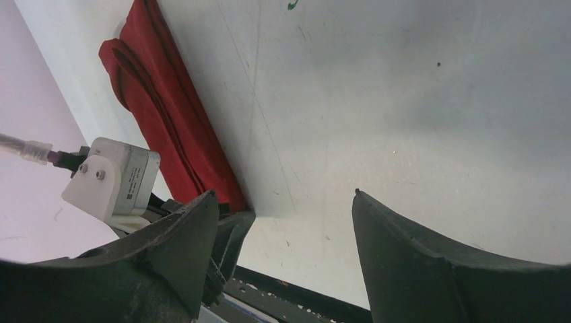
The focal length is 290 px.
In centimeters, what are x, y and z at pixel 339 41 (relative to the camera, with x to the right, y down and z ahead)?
(3.1, -7.3, 17.5)

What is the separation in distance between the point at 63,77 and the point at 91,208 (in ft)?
2.042

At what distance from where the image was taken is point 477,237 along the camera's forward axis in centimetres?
16.5

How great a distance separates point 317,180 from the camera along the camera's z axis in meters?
0.233

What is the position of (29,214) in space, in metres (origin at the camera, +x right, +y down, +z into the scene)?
(-0.625, 0.129, 0.695)

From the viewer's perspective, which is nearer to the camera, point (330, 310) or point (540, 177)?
point (540, 177)

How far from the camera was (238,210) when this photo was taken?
31.0cm

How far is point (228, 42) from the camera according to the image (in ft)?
0.784

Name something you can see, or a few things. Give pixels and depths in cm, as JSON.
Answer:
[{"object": "napkin", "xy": [168, 128], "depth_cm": 35.2}]

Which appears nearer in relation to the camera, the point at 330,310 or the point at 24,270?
the point at 24,270

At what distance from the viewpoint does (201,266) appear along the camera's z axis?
0.118 metres

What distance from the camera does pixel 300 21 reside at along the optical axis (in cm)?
18.7

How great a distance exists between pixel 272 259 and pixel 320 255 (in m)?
0.083

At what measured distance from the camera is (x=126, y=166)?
0.581ft

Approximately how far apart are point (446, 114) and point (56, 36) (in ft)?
2.255

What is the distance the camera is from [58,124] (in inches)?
29.05

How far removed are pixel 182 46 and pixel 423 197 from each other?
0.253 metres

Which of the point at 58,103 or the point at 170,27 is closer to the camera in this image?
the point at 170,27
